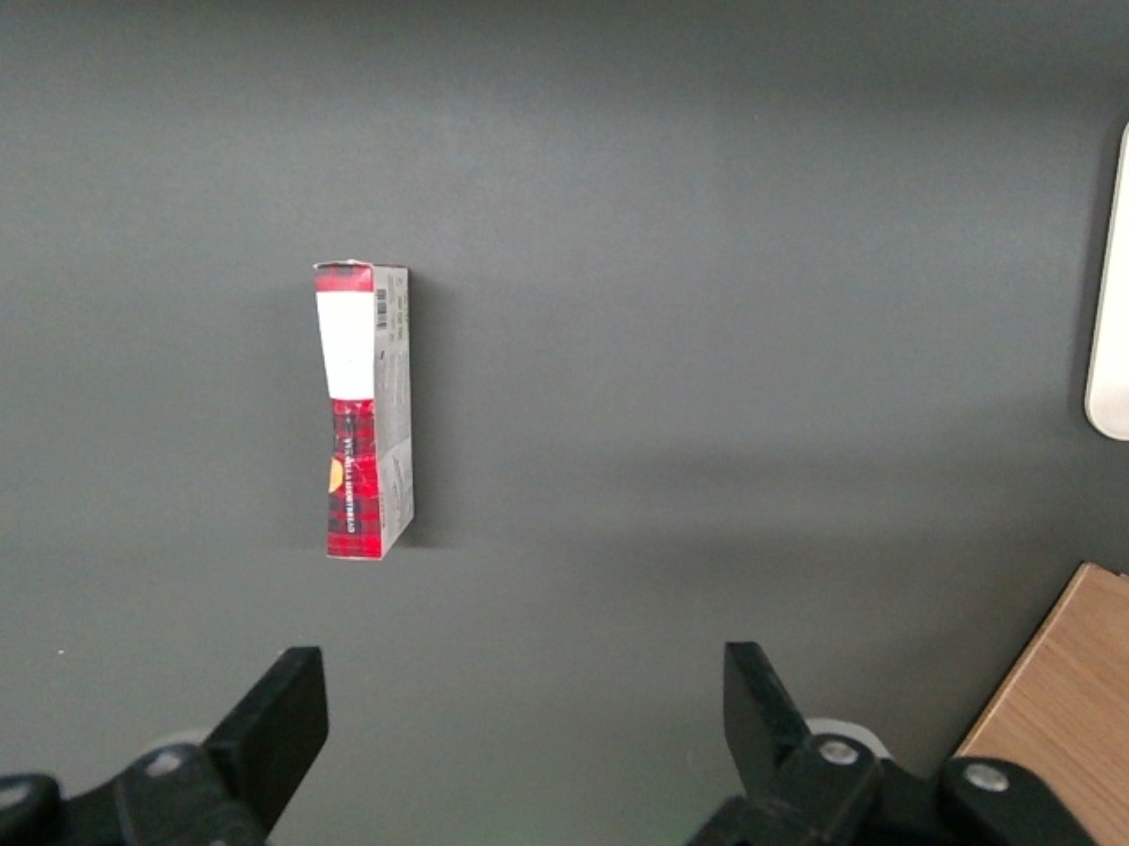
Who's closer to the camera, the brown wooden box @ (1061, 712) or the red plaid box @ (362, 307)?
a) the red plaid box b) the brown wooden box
a)

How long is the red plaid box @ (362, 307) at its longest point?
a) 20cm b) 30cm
a)

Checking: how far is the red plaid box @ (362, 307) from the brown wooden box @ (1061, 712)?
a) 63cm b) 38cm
a)

